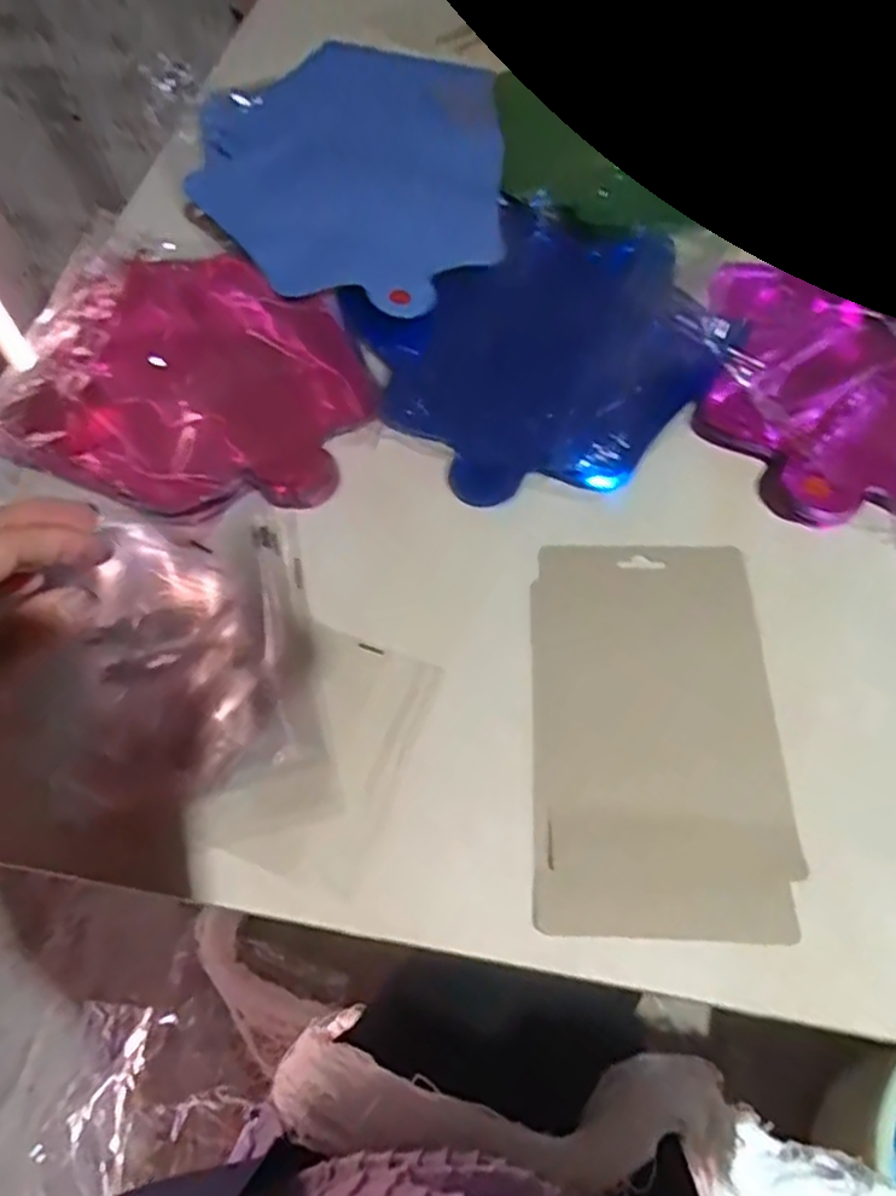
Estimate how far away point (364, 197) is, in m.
0.580
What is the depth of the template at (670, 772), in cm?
38.3
